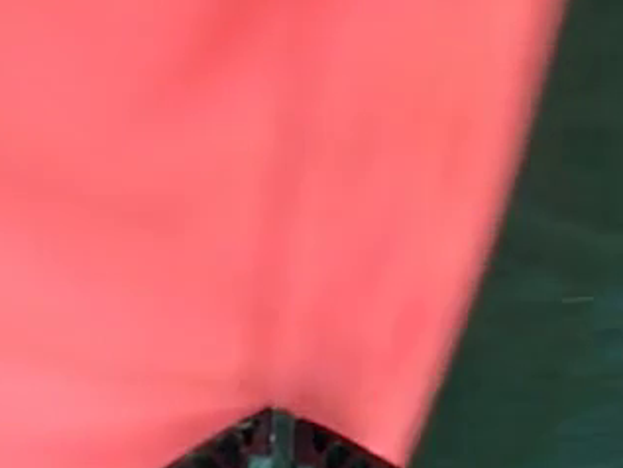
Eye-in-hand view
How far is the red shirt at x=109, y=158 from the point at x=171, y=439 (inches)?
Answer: 1.7
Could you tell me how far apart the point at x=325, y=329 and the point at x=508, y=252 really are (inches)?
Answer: 1.2
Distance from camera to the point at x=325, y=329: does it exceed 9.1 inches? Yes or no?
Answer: No
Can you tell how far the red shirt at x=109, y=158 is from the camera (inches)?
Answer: 5.0
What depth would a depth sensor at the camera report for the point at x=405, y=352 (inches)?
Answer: 5.3
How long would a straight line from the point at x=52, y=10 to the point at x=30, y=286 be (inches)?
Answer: 1.5
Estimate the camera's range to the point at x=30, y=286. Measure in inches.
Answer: 5.1
